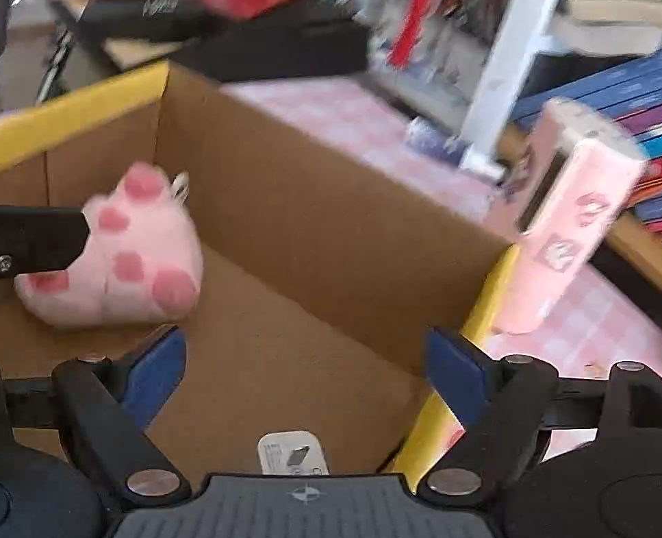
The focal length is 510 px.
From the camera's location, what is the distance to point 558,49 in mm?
498

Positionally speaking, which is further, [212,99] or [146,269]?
[212,99]

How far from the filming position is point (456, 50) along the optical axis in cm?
68.7

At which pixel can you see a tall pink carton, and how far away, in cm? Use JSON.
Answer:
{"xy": [571, 223], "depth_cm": 30.0}

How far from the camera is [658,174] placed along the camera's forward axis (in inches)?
18.30

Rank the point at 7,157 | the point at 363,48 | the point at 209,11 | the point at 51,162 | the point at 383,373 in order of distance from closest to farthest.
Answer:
the point at 7,157 < the point at 51,162 < the point at 383,373 < the point at 209,11 < the point at 363,48

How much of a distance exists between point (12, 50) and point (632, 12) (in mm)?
2374

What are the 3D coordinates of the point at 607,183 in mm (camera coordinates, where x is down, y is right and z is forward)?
(-48, 172, 280)

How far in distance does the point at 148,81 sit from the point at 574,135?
0.257 meters

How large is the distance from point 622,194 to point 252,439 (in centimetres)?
26.6

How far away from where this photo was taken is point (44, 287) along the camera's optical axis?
223 millimetres

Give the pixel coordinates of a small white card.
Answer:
[292,453]

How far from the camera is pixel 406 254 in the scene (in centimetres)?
26.8

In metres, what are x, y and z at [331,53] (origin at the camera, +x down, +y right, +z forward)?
(-0.279, 0.003, 0.626)

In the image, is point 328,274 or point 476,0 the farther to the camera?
point 476,0

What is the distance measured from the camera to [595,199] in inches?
11.29

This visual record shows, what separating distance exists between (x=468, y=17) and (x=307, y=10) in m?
0.241

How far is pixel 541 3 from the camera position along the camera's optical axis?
16.81 inches

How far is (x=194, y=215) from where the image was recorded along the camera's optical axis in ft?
1.103

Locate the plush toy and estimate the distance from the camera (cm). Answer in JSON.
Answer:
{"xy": [123, 258], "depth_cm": 23.5}
